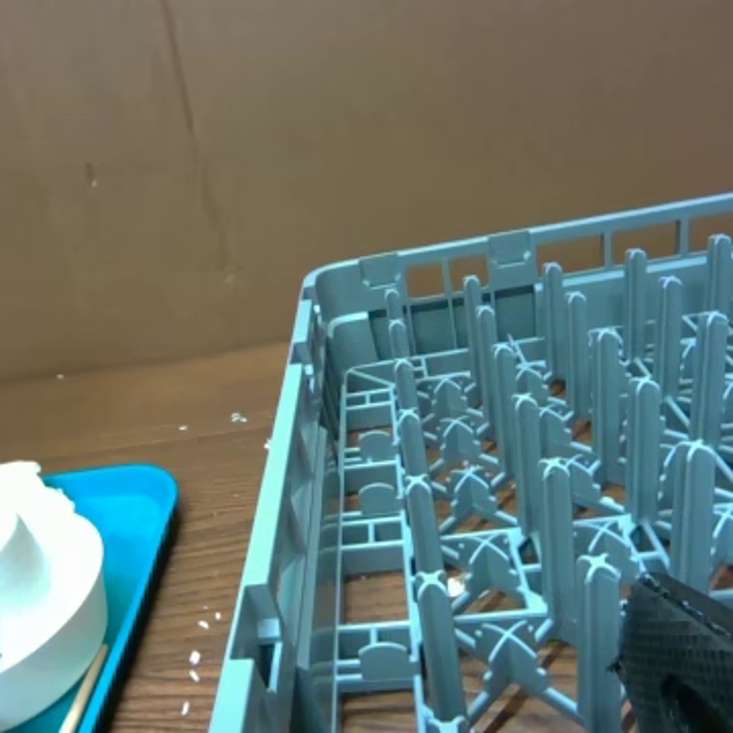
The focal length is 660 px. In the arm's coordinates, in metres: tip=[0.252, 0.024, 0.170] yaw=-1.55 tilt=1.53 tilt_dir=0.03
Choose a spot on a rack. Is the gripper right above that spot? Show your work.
Rack: at (638, 408)
Spot straight below the gripper: below the picture
Gap right in the picture ≈ 0.129 m
Gap up in the picture ≈ 0.184 m
Picture right, in the arm's axes = (cos(yaw), sin(yaw)) = (cos(-1.55), sin(-1.55)) = (0.021, -1.000)
Picture up, in the arm's axes = (-sin(yaw), cos(yaw)) = (1.000, 0.021)
Move = gap right × picture right + gap up × picture up = 0.129 × (0.021, -1.000) + 0.184 × (1.000, 0.021) = (0.187, -0.125) m
New position = tip + move = (0.252, 0.024) + (0.187, -0.125) = (0.439, -0.101) m
Distance to move = √(0.187² + (-0.125)²) = 0.225 m
Lined up (within 0.02 m)? 0.225 ≥ 0.02, so no
